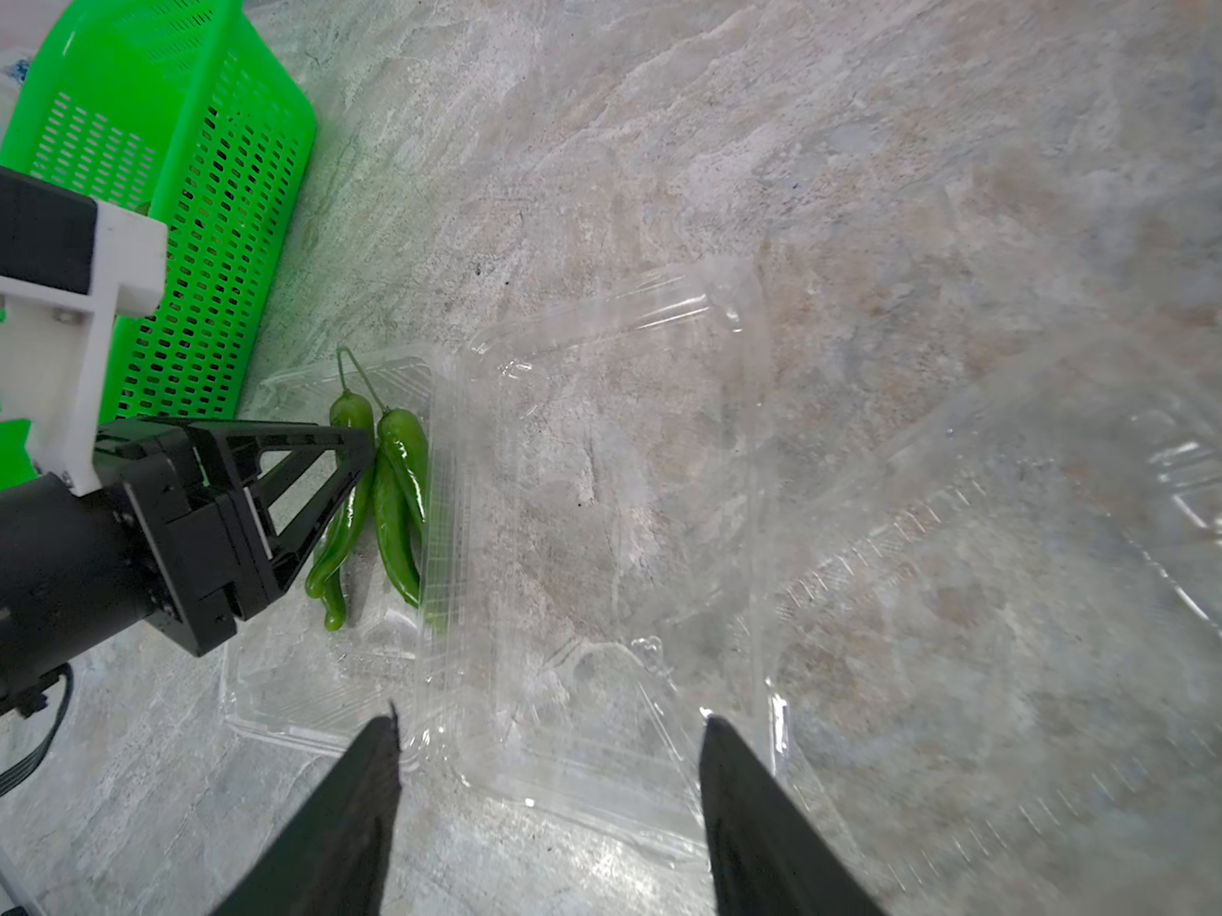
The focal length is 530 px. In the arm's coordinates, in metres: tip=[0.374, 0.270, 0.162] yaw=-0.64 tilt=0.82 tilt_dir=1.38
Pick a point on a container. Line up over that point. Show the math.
Container: pixel (599, 504)
Spot straight below the gripper: (707, 658)
Gap right in the image ≈ -0.048 m
Gap up in the image ≈ 0.064 m
Image right, in the arm's axes = (cos(yaw), sin(yaw)) = (cos(-0.64), sin(-0.64)) = (0.802, -0.597)
Image up, in the arm's axes = (-sin(yaw), cos(yaw)) = (0.597, 0.802)
Move = gap right × image right + gap up × image up = -0.048 × (0.802, -0.597) + 0.064 × (0.597, 0.802) = (0.000, 0.080) m
New position = tip + move = (0.374, 0.270) + (0.000, 0.080) = (0.374, 0.350) m
Length of the move = √(0.000² + 0.080²) = 0.080 m
Lined up already (within 0.02 m)? 0.080 ≥ 0.02, so no
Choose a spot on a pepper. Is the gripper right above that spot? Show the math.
Pepper: pixel (399, 432)
Spot straight below the gripper: (707, 658)
Gap right in the image ≈ -0.141 m
Gap up in the image ≈ 0.098 m
Image right, in the arm's axes = (cos(yaw), sin(yaw)) = (cos(-0.64), sin(-0.64)) = (0.802, -0.597)
Image up, in the arm's axes = (-sin(yaw), cos(yaw)) = (0.597, 0.802)
Move = gap right × image right + gap up × image up = -0.141 × (0.802, -0.597) + 0.098 × (0.597, 0.802) = (-0.055, 0.163) m
New position = tip + move = (0.374, 0.270) + (-0.055, 0.163) = (0.319, 0.433) m
Length of the move = √((-0.055)² + 0.163²) = 0.172 m
Lined up (within 0.02 m)? 0.172 ≥ 0.02, so no
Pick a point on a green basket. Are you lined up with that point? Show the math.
Green basket: pixel (200, 111)
Spot straight below the gripper: (707, 658)
Gap right in the image ≈ -0.251 m
Gap up in the image ≈ 0.273 m
Image right, in the arm's axes = (cos(yaw), sin(yaw)) = (cos(-0.64), sin(-0.64)) = (0.802, -0.597)
Image up, in the arm's axes = (-sin(yaw), cos(yaw)) = (0.597, 0.802)
Move = gap right × image right + gap up × image up = -0.251 × (0.802, -0.597) + 0.273 × (0.597, 0.802) = (-0.038, 0.369) m
New position = tip + move = (0.374, 0.270) + (-0.038, 0.369) = (0.336, 0.639) m
Length of the move = √((-0.038)² + 0.369²) = 0.371 m
Lined up (within 0.02 m)? 0.371 ≥ 0.02, so no
